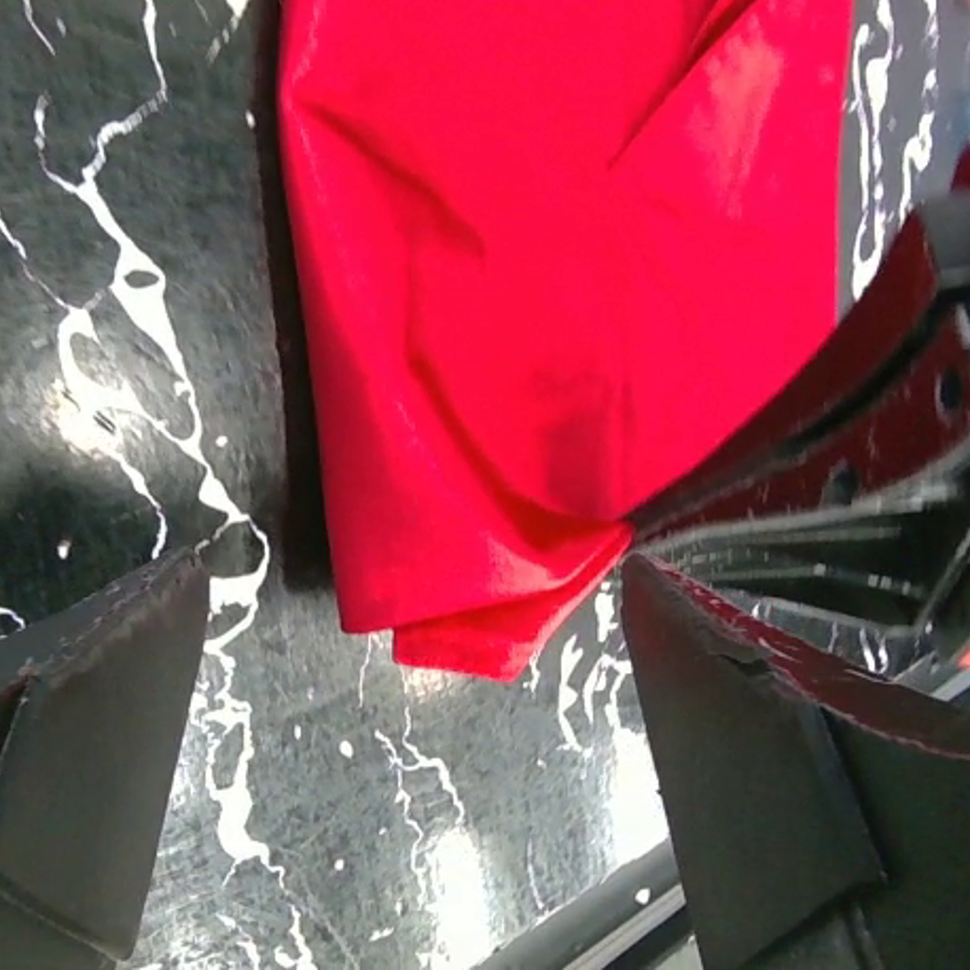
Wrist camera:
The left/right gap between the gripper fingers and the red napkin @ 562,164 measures 0.037 metres right.
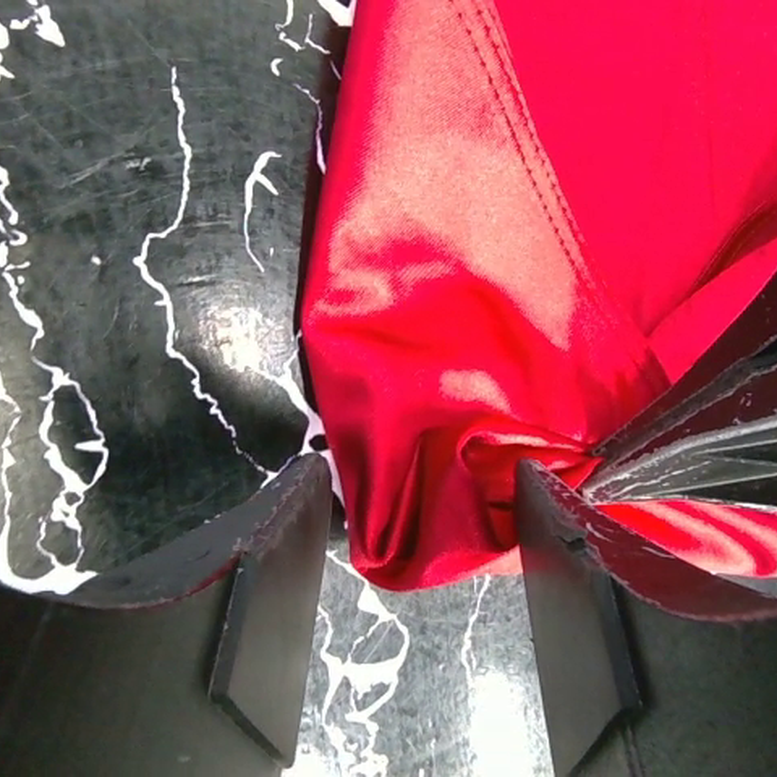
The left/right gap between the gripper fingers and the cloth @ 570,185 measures 0.042 metres right.
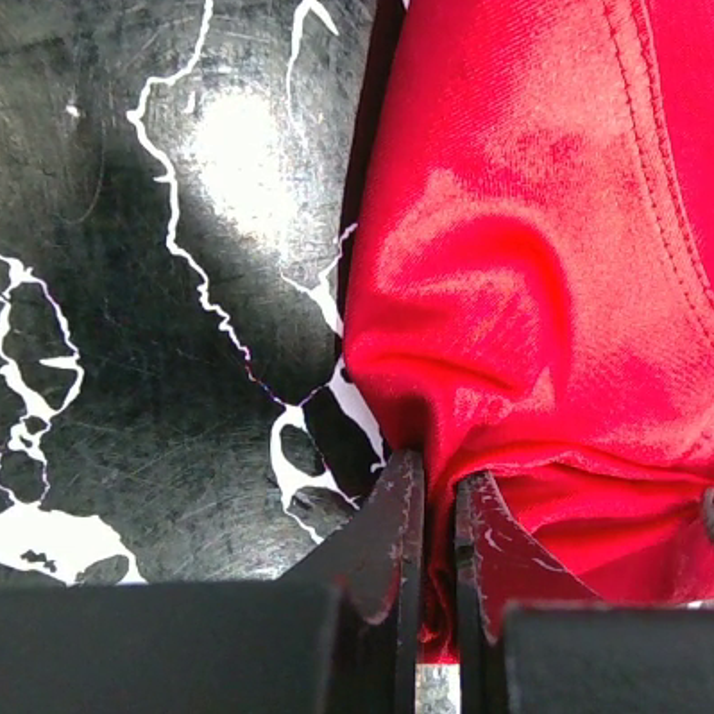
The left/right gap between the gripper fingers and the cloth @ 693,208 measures 0.058 metres right.
